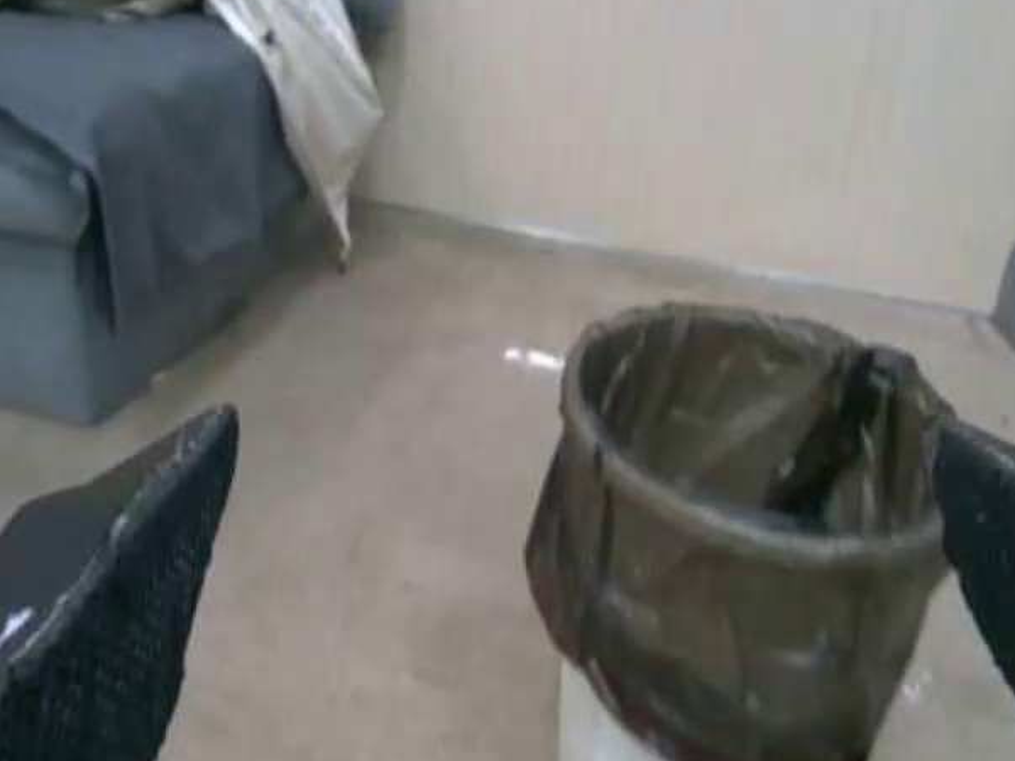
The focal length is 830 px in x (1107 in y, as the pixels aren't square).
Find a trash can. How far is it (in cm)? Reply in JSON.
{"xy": [736, 565], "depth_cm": 42.2}
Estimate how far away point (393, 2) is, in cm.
135.4
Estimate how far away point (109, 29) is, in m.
1.001
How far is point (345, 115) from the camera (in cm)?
118.0
